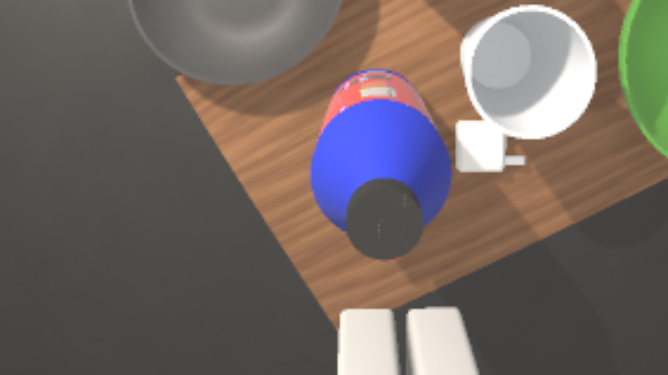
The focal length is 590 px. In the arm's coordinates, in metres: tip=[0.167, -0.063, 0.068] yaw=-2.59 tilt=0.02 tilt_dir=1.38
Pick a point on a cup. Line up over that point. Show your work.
Cup: at (529, 71)
Where the gripper would land: (388, 219)
Gap right in the picture ≈ 0.105 m
Gap up in the picture ≈ 0.034 m
Picture right, in the arm's axes = (cos(yaw), sin(yaw)) = (cos(-2.59), sin(-2.59)) = (-0.852, -0.524)
Picture up, in the arm's axes = (-sin(yaw), cos(yaw)) = (0.524, -0.852)
Move = gap right × picture right + gap up × picture up = 0.105 × (-0.852, -0.524) + 0.034 × (0.524, -0.852) = (-0.072, -0.084) m
Target = tip + move = (0.167, -0.063) + (-0.072, -0.084) = (0.095, -0.147) m
Length of the move = √((-0.072)² + (-0.084)²) = 0.111 m
Lined up before moving (within 0.02 m)? 0.111 ≥ 0.02, so no
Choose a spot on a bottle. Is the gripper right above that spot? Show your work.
Bottle: at (374, 156)
Where the gripper would land: (388, 219)
Gap right in the picture ≈ -0.005 m
Gap up in the picture ≈ 0.016 m
Picture right, in the arm's axes = (cos(yaw), sin(yaw)) = (cos(-2.59), sin(-2.59)) = (-0.852, -0.524)
Picture up, in the arm's axes = (-sin(yaw), cos(yaw)) = (0.524, -0.852)
Move = gap right × picture right + gap up × picture up = -0.005 × (-0.852, -0.524) + 0.016 × (0.524, -0.852) = (0.013, -0.011) m
Target = tip + move = (0.167, -0.063) + (0.013, -0.011) = (0.180, -0.074) m
Length of the move = √(0.013² + (-0.011)²) = 0.017 m
Lined up (within 0.02 m)? 0.017 < 0.02, so yes
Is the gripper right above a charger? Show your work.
Charger: at (482, 147)
Where the gripper would land: (388, 219)
Gap right in the picture ≈ 0.073 m
Gap up in the picture ≈ -0.021 m (measured parallel to the ground, though from here the point appears above the landing spot)
Picture right, in the arm's axes = (cos(yaw), sin(yaw)) = (cos(-2.59), sin(-2.59)) = (-0.852, -0.524)
Picture up, in the arm's axes = (-sin(yaw), cos(yaw)) = (0.524, -0.852)
Move = gap right × picture right + gap up × picture up = 0.073 × (-0.852, -0.524) + (-0.021) × (0.524, -0.852) = (-0.073, -0.020) m
Target = tip + move = (0.167, -0.063) + (-0.073, -0.020) = (0.094, -0.083) m
Length of the move = √((-0.073)² + (-0.020)²) = 0.076 m
Lined up (within 0.02 m)? 0.076 ≥ 0.02, so no
